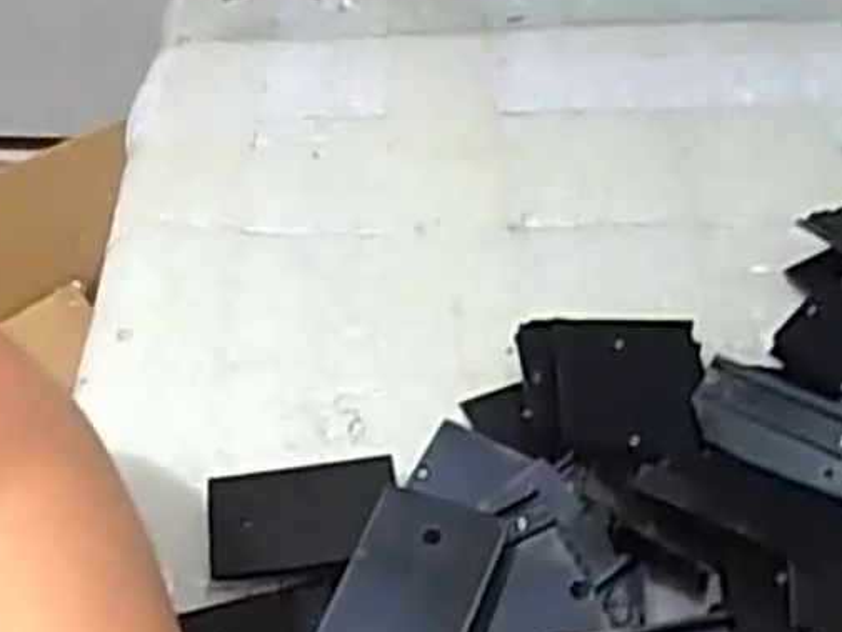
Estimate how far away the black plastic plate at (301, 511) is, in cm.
35.5
